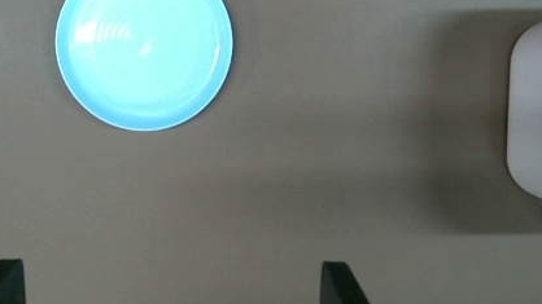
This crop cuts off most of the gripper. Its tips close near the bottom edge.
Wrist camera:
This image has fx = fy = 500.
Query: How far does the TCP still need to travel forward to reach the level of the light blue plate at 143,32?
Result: That'd be 38.4 cm.
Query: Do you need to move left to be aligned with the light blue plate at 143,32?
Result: yes
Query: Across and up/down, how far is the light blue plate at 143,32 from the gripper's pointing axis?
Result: It's 5.5 cm to the left and 10.1 cm up in the gripper's frame.
